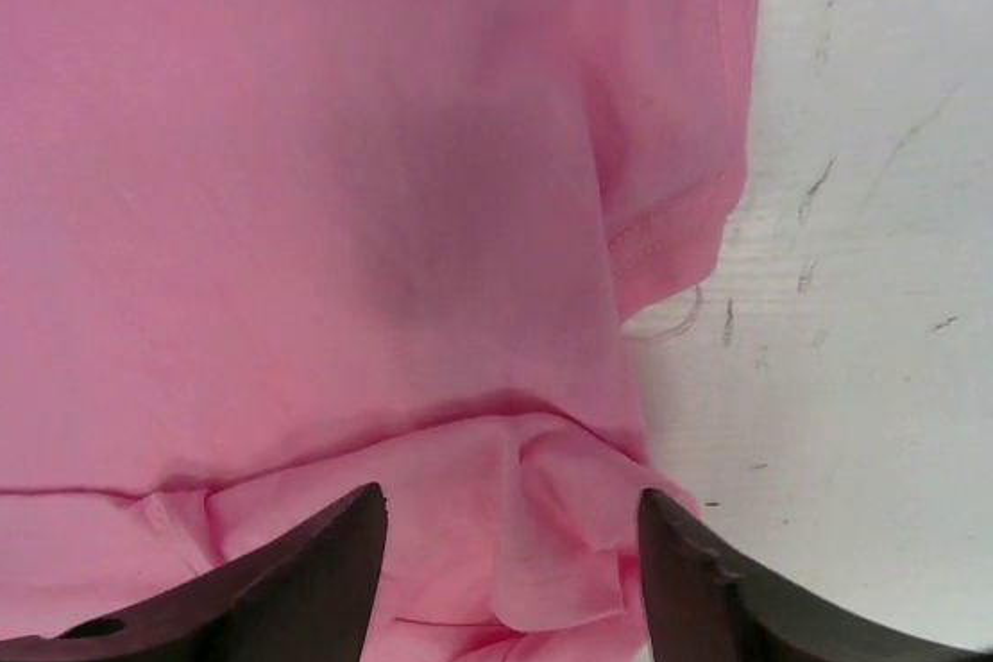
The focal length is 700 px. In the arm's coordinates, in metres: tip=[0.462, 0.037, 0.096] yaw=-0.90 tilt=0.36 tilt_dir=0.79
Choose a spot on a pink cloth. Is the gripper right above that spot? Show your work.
Pink cloth: pixel (310, 240)
Going straight down, the gripper lands at: (529, 361)
Error right in the image ≈ -0.062 m
Error up in the image ≈ 0.033 m
Image right, in the arm's axes = (cos(yaw), sin(yaw)) = (cos(-0.90), sin(-0.90)) = (0.622, -0.783)
Image up, in the arm's axes = (-sin(yaw), cos(yaw)) = (0.783, 0.622)
Move = error right × image right + error up × image up = -0.062 × (0.622, -0.783) + 0.033 × (0.783, 0.622) = (-0.013, 0.069) m
New position = tip + move = (0.462, 0.037) + (-0.013, 0.069) = (0.449, 0.106) m
Length of the move = √((-0.013)² + 0.069²) = 0.070 m
Lined up (within 0.02 m)? 0.070 ≥ 0.02, so no
